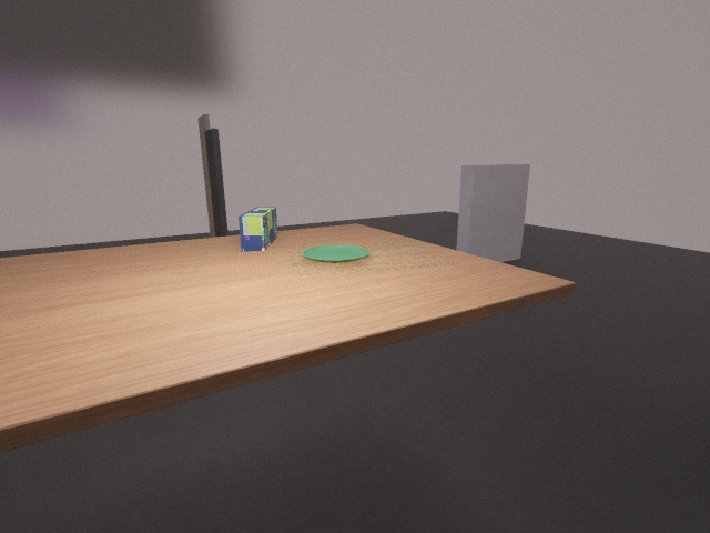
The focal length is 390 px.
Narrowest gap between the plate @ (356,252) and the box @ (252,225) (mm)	148
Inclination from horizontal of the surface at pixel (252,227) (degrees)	90
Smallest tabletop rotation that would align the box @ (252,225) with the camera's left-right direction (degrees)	89
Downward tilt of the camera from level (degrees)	15
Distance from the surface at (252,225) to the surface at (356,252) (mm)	343
